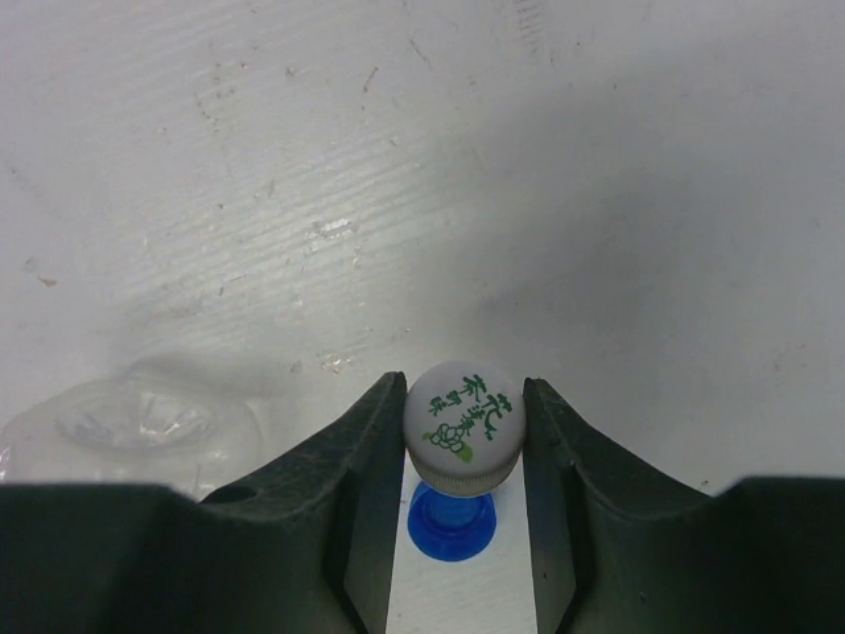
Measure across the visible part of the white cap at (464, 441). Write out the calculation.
Actual size: about 3.0 cm
Endpoints: (464, 361), (464, 495)
Size in pixels = 495 - 361 = 134 px
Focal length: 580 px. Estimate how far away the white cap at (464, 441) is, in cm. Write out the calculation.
Distance from the camera = focal length * actual size / size in pixels = 580 * 3.0 / 134 = 13.0 cm
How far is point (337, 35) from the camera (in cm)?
17.4
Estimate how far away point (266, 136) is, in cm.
18.0
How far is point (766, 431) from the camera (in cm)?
20.2
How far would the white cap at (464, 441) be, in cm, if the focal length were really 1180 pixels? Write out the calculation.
Distance from the camera = focal length * actual size / size in pixels = 1180 * 3.0 / 134 = 26.4 cm
